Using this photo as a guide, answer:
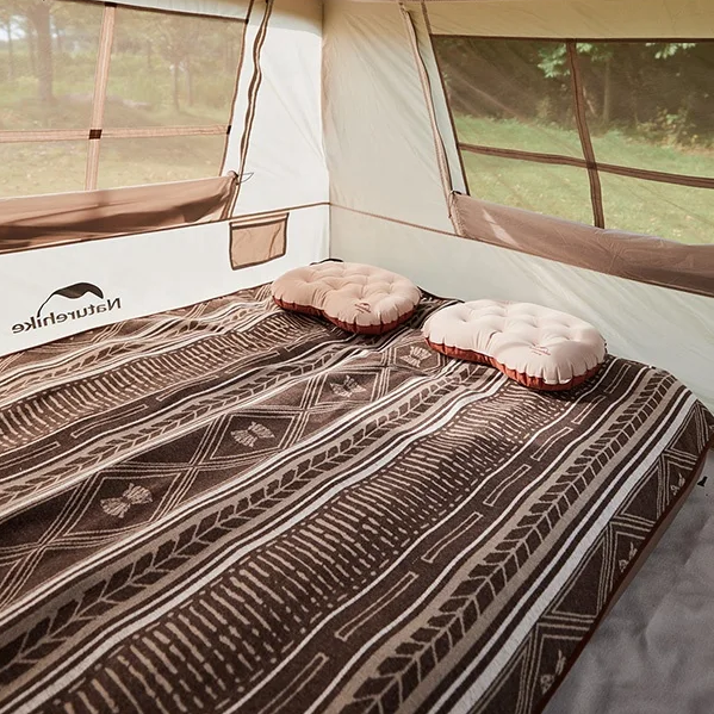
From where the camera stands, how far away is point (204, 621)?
4.32ft

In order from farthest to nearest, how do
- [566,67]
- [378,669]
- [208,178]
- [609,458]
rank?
[208,178] → [566,67] → [609,458] → [378,669]

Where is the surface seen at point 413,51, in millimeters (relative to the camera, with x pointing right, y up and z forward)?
(220, 1190, 2828)

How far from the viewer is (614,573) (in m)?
1.65

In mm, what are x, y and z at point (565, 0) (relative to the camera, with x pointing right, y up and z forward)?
(676, 1154, 2334)

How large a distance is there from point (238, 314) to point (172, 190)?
534 mm

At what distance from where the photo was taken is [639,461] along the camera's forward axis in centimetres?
194

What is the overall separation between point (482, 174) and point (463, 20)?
1.81 ft

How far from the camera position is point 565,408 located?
2.15m

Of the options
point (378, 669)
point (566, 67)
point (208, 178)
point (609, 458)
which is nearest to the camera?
point (378, 669)

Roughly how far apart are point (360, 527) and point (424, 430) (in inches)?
18.9

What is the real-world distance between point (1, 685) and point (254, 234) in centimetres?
227

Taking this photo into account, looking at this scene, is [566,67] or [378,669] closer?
[378,669]

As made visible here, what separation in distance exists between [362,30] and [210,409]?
180 cm

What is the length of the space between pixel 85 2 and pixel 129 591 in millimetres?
1849

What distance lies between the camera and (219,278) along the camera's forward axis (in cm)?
312

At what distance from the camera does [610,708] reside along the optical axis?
60.7 inches

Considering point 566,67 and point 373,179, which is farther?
point 373,179

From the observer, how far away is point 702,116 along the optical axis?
85.2 inches

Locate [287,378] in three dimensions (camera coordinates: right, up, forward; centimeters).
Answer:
(-22, -7, 231)

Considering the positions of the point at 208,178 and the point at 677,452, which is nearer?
the point at 677,452

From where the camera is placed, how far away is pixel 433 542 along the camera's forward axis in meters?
1.57

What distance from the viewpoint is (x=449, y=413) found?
6.91ft
